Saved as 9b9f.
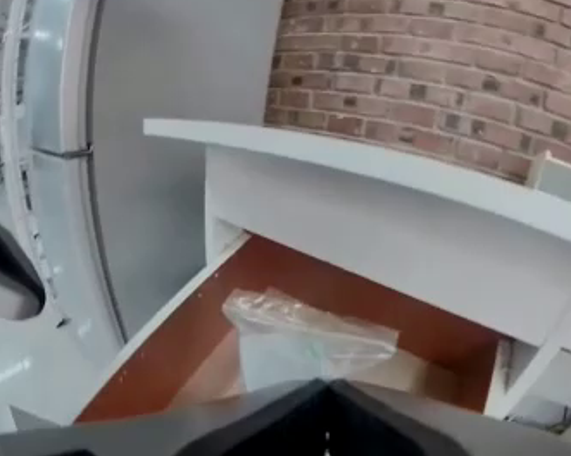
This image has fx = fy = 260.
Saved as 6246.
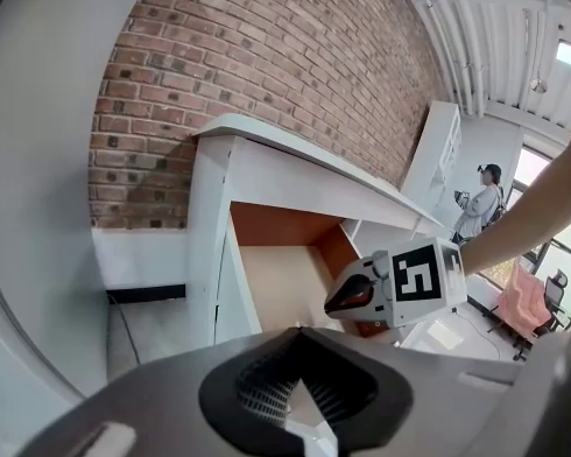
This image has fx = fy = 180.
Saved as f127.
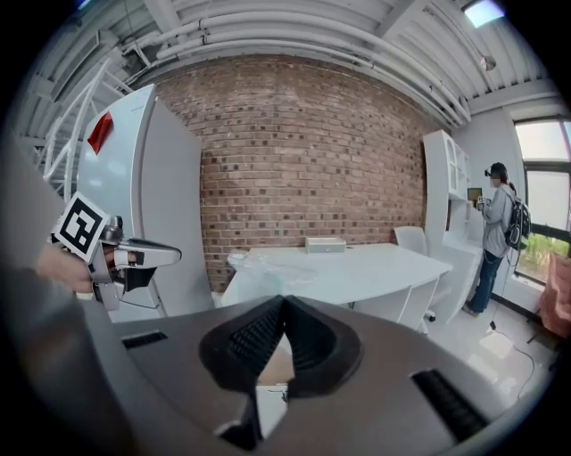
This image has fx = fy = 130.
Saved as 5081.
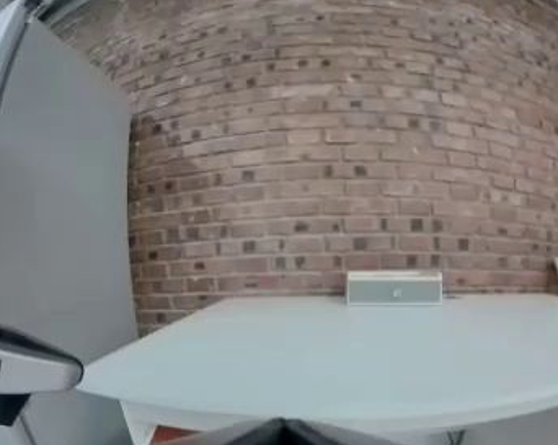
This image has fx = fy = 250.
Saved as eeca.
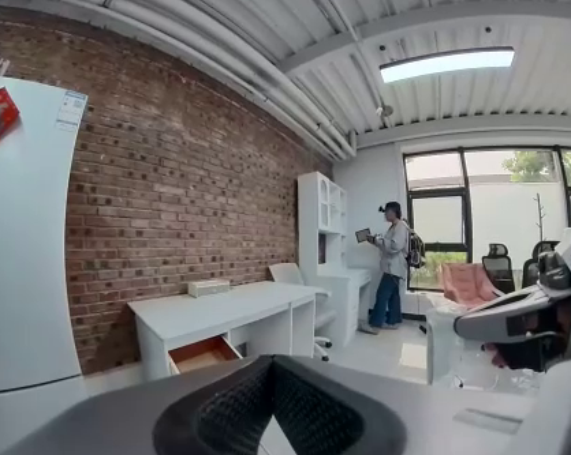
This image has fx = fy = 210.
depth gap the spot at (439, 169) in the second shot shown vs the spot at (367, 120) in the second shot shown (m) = 0.36
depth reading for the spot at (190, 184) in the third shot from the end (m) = 0.66
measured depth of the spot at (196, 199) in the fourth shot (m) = 0.86
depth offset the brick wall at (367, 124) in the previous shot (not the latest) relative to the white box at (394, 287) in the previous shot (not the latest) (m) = 0.26
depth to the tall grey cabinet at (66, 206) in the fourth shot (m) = 0.55
